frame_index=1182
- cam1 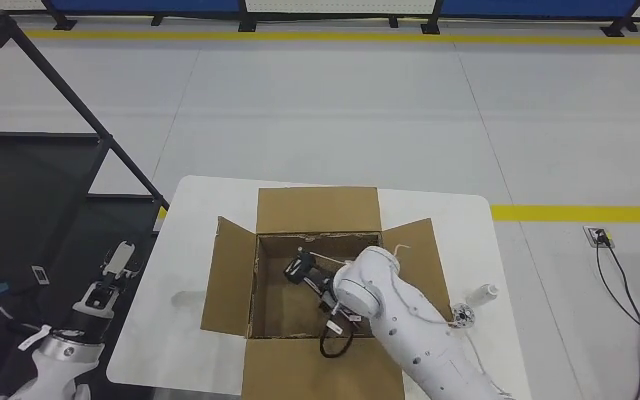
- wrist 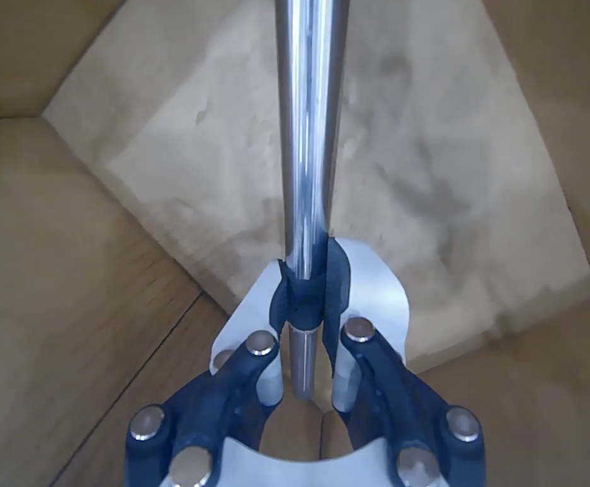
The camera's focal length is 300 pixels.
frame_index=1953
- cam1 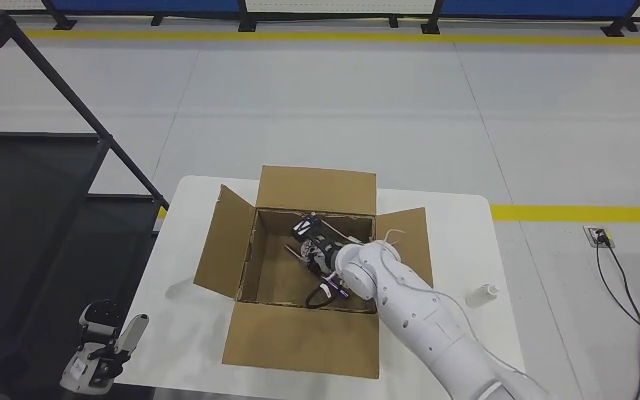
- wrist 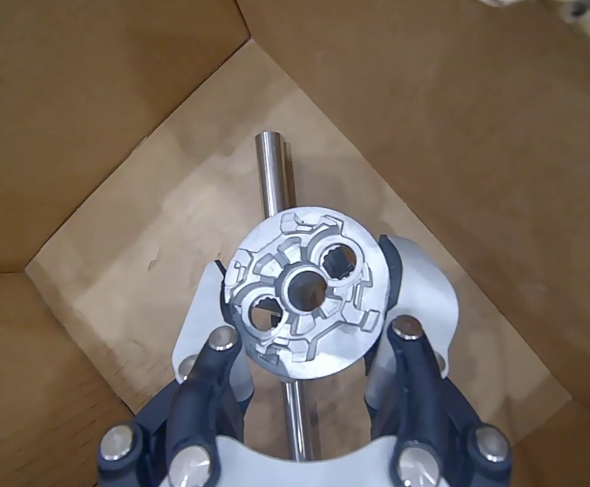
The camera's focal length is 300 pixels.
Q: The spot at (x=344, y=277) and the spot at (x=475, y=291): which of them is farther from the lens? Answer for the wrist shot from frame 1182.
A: the spot at (x=475, y=291)
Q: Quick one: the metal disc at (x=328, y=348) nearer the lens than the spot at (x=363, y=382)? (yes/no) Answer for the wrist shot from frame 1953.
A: yes
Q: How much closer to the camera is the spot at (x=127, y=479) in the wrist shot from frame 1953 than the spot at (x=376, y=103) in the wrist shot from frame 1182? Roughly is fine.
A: 9 cm
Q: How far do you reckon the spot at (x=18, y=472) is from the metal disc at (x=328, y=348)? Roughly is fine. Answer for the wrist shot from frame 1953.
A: approx. 16 cm
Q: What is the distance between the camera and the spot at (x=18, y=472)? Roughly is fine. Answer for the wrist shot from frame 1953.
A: approx. 14 cm
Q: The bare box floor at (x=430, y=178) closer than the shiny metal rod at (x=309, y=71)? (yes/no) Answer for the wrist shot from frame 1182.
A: no
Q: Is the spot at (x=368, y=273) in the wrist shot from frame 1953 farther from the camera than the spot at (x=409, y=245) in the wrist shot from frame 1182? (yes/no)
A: no
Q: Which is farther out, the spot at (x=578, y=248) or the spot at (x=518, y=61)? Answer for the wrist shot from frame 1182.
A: the spot at (x=578, y=248)
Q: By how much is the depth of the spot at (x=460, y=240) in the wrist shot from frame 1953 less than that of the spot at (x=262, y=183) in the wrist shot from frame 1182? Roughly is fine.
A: 5 cm
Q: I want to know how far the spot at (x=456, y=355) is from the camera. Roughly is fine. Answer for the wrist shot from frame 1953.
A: approx. 17 cm
